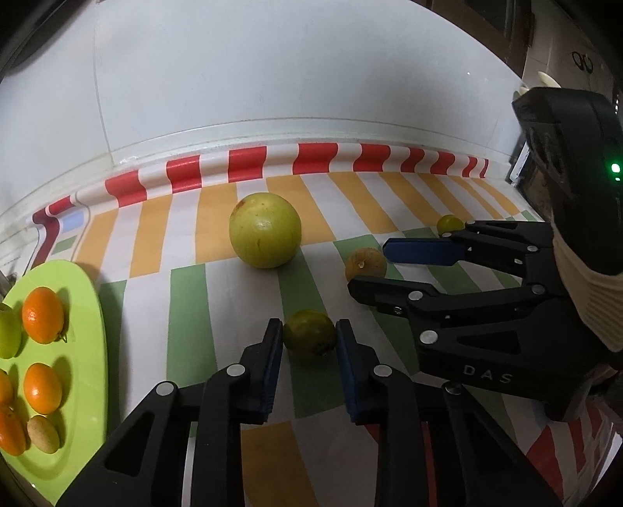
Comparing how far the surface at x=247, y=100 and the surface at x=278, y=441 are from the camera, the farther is the surface at x=247, y=100.
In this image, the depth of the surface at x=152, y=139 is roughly seven inches.
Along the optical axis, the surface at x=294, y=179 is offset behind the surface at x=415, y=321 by six inches.
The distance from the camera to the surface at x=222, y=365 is five inches.
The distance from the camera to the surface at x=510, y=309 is three inches.
